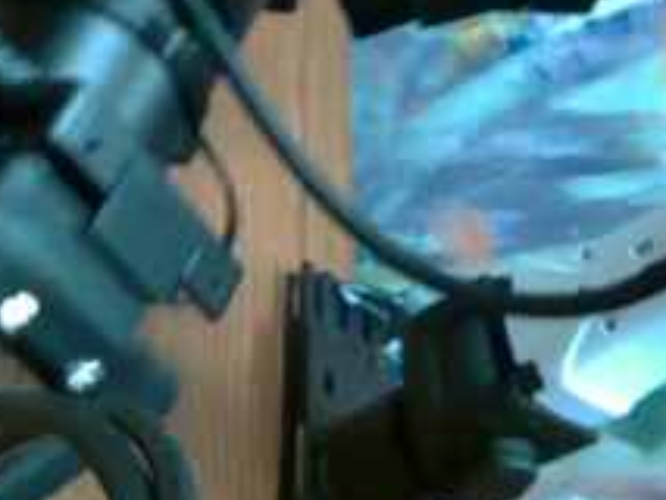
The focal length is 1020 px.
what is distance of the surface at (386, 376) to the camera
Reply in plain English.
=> It's about 0.625 metres away.
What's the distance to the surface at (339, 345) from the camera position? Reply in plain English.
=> The camera is 0.614 metres from the surface at (339, 345).
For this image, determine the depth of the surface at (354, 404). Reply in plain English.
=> Looks like 0.590 metres.
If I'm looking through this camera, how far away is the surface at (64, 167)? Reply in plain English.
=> Close to 0.189 metres.
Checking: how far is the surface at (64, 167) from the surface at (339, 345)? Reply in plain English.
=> 0.434 metres or so.
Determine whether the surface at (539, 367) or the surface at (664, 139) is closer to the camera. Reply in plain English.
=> The surface at (539, 367), I think.
